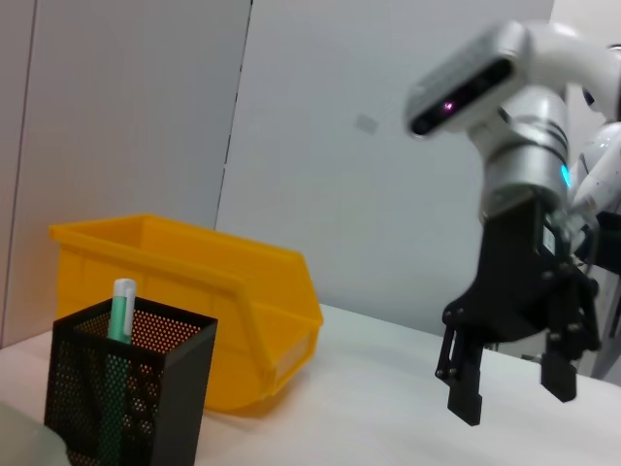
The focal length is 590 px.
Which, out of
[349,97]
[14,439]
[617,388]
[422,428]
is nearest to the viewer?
[14,439]

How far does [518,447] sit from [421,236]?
36.6 centimetres

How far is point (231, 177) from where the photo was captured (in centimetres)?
89.6

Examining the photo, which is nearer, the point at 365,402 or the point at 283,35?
the point at 365,402

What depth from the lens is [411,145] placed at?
836mm

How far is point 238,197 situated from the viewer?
89.8 centimetres

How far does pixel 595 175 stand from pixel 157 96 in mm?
1671

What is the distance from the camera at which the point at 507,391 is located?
0.66 meters

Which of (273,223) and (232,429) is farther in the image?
(273,223)

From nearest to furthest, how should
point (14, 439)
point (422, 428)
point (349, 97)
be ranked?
point (14, 439) < point (422, 428) < point (349, 97)

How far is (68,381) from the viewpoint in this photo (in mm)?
341

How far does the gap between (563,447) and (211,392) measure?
0.33m

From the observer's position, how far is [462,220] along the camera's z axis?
83.5 cm

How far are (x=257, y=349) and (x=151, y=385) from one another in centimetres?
14.3

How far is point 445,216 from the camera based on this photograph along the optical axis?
0.84 metres

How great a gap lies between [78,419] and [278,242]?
0.57 metres

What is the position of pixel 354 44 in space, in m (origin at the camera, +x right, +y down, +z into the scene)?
(0.071, -0.269, 0.837)

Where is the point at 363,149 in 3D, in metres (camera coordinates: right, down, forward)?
(0.086, -0.123, 0.852)

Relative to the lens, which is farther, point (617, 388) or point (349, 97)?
point (349, 97)

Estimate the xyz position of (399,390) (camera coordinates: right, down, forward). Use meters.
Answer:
(0.097, 0.159, 0.606)

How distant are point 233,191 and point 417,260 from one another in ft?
0.96

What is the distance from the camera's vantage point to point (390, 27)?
824mm

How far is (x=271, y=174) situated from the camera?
884 millimetres
